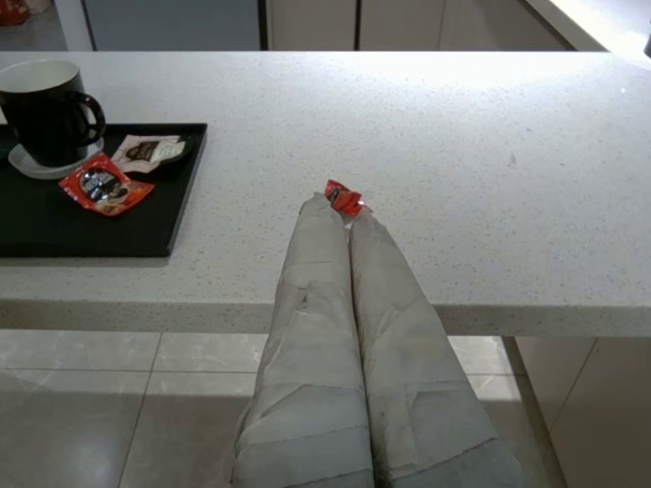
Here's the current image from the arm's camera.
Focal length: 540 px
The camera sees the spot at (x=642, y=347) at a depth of 3.1 ft.
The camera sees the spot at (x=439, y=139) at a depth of 2.2 ft.
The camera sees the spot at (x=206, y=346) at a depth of 4.9 ft.
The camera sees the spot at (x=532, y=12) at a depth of 4.5 ft.
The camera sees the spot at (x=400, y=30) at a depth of 7.0 ft.
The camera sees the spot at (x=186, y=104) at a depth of 2.4 ft.
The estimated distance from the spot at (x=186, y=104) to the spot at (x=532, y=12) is 3.4 ft.
